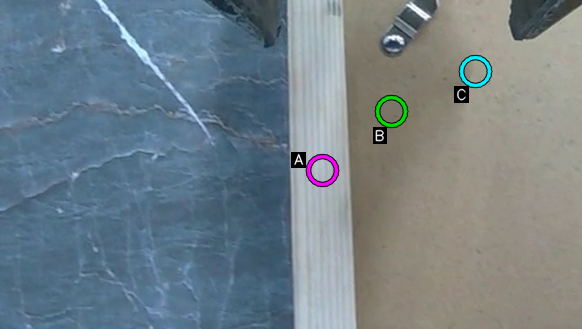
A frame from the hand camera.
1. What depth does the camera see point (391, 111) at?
16.8 centimeters
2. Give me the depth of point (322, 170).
15.7 centimeters
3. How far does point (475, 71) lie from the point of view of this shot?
16.7 centimeters
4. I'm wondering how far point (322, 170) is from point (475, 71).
5.4 centimeters
